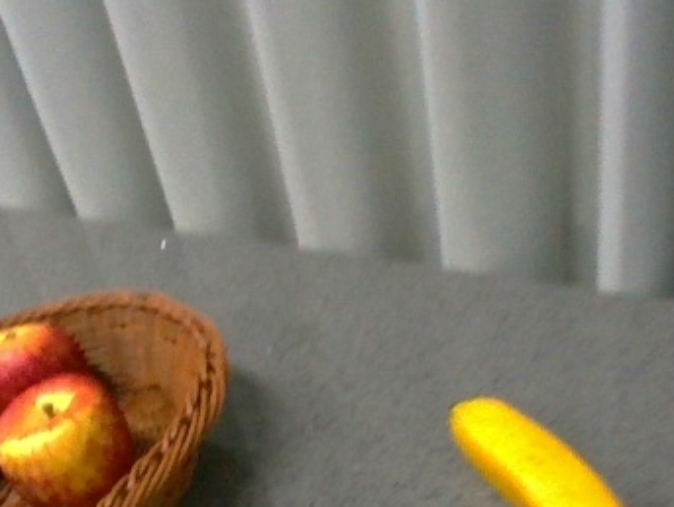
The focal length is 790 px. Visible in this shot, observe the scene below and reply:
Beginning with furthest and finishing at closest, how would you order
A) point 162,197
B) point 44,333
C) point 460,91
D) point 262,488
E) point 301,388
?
1. point 162,197
2. point 460,91
3. point 301,388
4. point 44,333
5. point 262,488

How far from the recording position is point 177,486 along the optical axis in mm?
398

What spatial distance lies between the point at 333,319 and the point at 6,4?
0.448 m

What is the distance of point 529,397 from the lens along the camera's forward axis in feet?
1.500

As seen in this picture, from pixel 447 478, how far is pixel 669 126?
0.855 feet

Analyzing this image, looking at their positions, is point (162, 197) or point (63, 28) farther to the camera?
point (162, 197)

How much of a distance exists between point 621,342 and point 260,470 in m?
0.238

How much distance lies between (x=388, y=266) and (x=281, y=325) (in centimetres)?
10.7

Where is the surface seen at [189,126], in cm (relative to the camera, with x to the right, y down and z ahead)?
(-13.1, -11.1, 70.8)

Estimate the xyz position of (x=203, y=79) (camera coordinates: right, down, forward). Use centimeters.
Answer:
(-11.5, -14.7, 68.6)

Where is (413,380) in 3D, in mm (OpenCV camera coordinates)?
(48, 81, 494)

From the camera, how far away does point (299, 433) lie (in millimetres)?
467

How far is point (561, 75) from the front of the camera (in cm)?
54.6

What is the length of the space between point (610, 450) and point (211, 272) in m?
0.394

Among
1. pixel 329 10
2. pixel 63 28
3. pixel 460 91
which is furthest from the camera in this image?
pixel 63 28

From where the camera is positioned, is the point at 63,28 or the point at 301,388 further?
the point at 63,28

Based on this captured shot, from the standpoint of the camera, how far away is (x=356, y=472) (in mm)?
425

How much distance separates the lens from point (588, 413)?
1.428ft

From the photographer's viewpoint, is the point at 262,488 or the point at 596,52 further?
the point at 596,52

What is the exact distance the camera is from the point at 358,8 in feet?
1.963

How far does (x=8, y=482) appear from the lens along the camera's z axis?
1.424 feet

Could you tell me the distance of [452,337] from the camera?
530 millimetres

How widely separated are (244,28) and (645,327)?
1.284 ft
